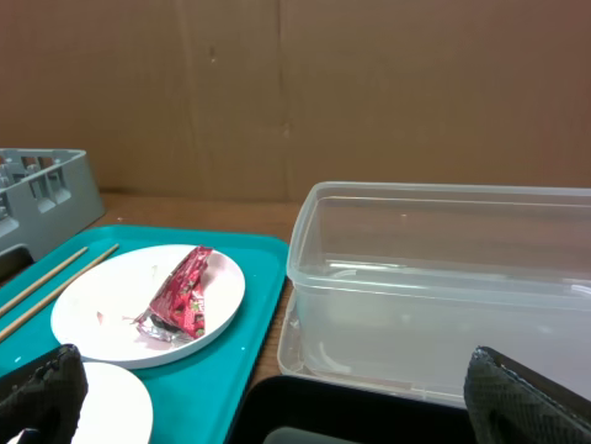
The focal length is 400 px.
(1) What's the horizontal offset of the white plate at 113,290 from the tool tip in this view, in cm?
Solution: Something like 17.3 cm to the left.
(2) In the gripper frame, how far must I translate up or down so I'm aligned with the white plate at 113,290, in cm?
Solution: Shift 17.5 cm down.
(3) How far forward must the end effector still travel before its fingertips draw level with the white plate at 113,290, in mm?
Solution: 285 mm or so.
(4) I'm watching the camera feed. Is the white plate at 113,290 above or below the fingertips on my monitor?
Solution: The white plate at 113,290 appears above the fingertips in the 2D image.
